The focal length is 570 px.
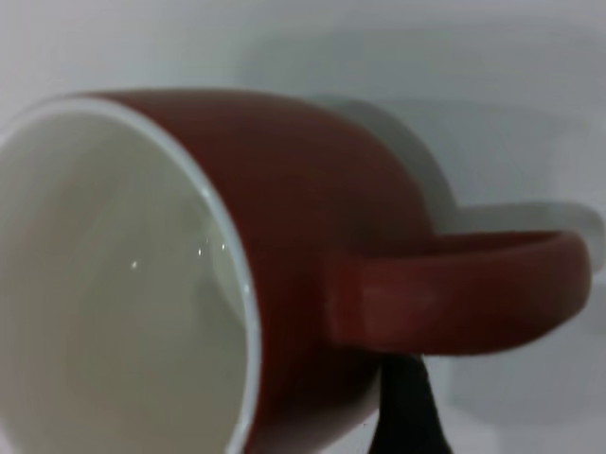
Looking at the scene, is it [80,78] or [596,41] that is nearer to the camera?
[596,41]

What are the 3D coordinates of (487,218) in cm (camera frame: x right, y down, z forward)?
(4.5, -0.3, 13.8)

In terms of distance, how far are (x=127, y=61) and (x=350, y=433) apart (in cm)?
13.1

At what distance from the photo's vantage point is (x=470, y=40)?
0.433ft

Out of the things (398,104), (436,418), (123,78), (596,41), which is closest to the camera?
(436,418)

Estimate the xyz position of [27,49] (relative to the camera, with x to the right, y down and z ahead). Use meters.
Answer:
(-0.092, -0.063, 0.199)

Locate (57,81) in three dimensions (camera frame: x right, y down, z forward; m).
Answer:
(-0.081, -0.051, 0.196)

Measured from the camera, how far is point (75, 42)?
0.188 metres

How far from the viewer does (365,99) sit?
146 millimetres

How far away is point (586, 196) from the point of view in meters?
0.125

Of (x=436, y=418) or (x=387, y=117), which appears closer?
(x=436, y=418)

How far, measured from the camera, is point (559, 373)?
0.432 feet

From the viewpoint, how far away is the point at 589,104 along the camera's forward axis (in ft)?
0.402

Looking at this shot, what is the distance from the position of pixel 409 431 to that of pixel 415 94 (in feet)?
0.269

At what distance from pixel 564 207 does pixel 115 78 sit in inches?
5.37

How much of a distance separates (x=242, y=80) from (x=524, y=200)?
0.082 meters

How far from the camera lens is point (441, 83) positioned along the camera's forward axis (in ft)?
0.447

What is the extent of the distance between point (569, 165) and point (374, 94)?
0.048m

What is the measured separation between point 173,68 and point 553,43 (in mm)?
104

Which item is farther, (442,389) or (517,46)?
(442,389)

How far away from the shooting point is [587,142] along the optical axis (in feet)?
0.406

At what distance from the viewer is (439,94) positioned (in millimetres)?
137

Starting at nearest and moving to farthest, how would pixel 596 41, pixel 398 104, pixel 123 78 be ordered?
pixel 596 41 < pixel 398 104 < pixel 123 78
